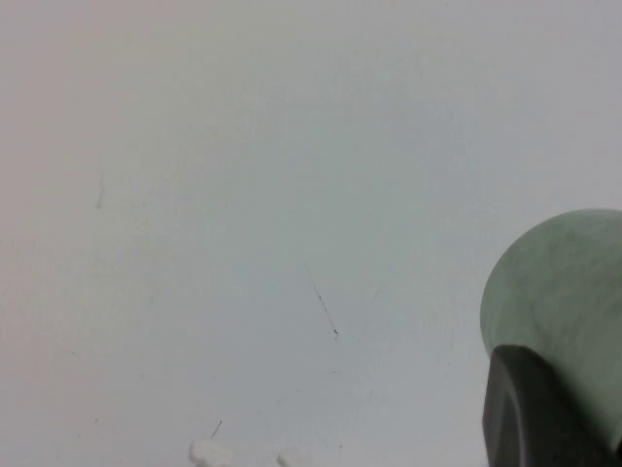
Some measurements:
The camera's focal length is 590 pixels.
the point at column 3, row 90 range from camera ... 14.0 inches.
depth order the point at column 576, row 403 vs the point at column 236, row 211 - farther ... The point at column 236, row 211.
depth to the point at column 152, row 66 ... 15.1 inches.
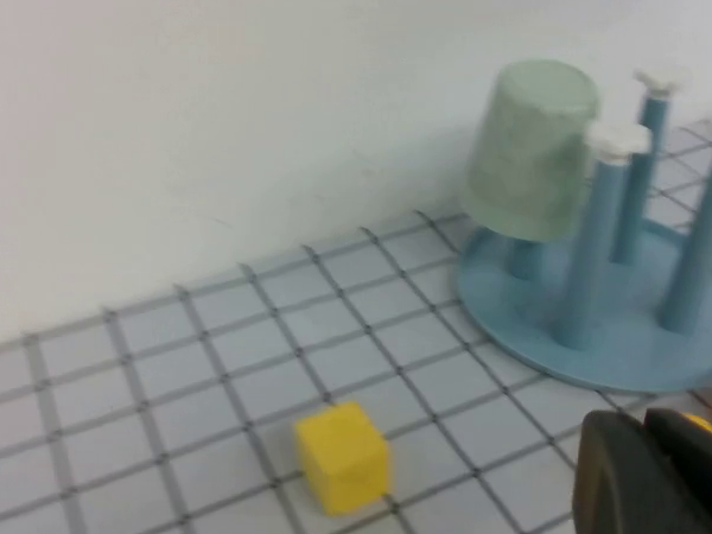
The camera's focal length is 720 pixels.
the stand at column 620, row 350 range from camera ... 17.8 inches.
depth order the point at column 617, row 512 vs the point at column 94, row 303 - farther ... The point at column 94, row 303.
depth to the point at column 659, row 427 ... 4.1 inches.
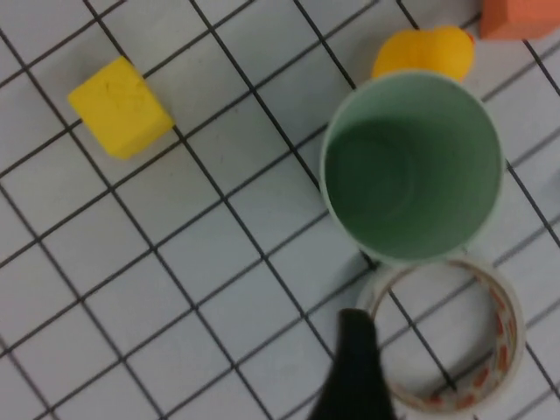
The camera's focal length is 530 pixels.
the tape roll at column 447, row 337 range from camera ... 12.3 inches.
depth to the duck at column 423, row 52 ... 10.8 inches.
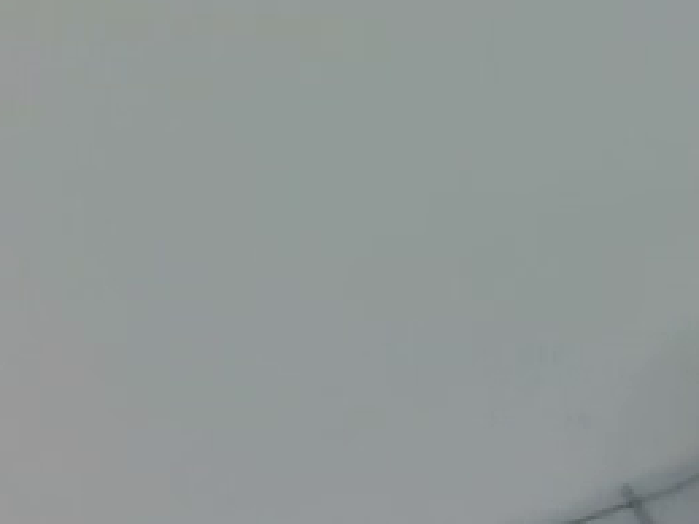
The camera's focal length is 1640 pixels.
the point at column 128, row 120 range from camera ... 25.1 inches.
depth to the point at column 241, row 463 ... 27.5 inches.
